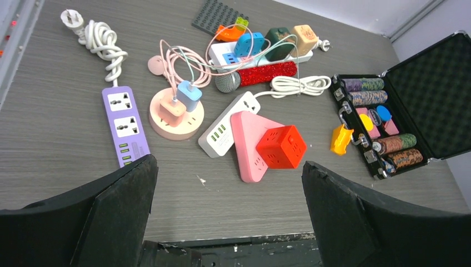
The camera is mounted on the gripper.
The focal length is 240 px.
Along the tool axis, the white rectangular power strip at [216, 139] sits beyond the tool tip by 195 millimetres.
The side of the gripper that the pink triangular socket at [250, 125] is on is the right.
The gap between the jaw tips and the microphone at [250, 76] is about 428 millimetres.
The arm's lateral step to align the jaws with the white rectangular power strip at [216, 139] is 30 millimetres left.
The gripper's remaining advance to be level with the pink triangular socket at [250, 125] is 223 millimetres.
